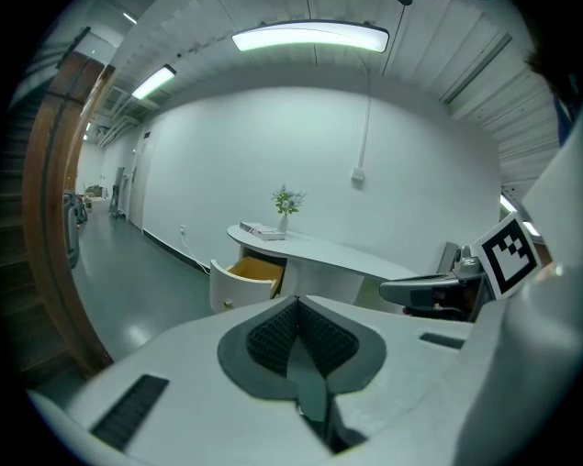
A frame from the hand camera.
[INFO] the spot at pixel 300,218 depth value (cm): 112.5
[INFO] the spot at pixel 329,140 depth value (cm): 101.1
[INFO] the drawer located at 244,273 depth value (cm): 75.2
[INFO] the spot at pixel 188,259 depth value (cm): 145.6
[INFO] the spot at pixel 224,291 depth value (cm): 43.1
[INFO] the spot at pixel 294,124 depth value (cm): 105.4
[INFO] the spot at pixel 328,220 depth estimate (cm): 108.0
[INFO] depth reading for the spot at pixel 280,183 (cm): 113.2
